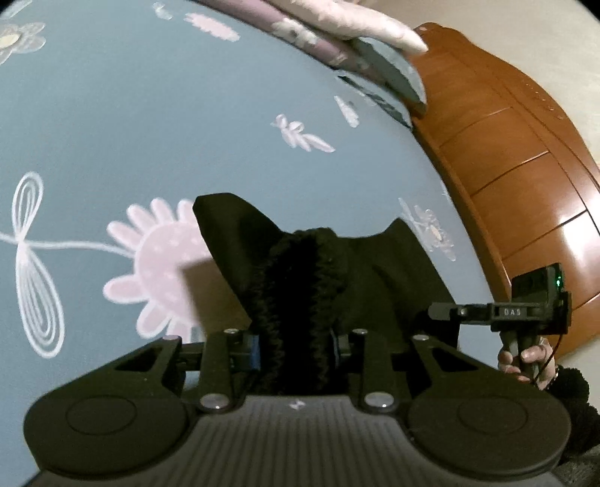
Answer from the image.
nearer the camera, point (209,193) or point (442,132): point (209,193)
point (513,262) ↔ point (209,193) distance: 0.903 meters
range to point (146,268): 0.175 meters
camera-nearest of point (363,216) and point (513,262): point (363,216)
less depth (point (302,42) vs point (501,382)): point (501,382)
